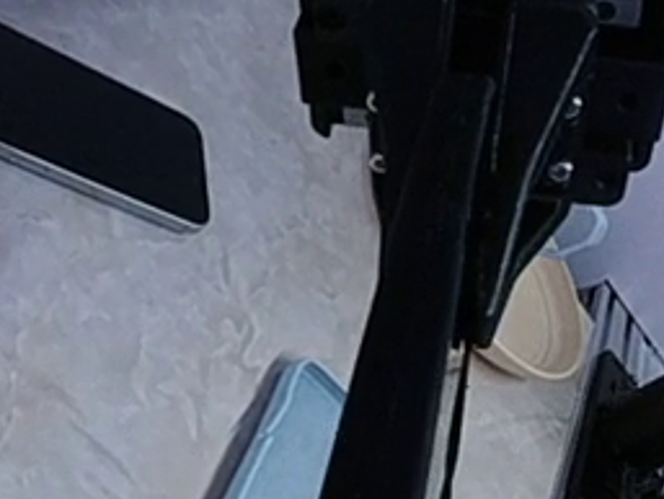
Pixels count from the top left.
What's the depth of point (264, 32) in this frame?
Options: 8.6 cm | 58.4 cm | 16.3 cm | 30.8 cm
58.4 cm
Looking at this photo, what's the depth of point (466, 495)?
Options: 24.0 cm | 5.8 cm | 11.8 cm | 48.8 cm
48.8 cm
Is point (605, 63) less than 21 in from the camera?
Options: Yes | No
Yes
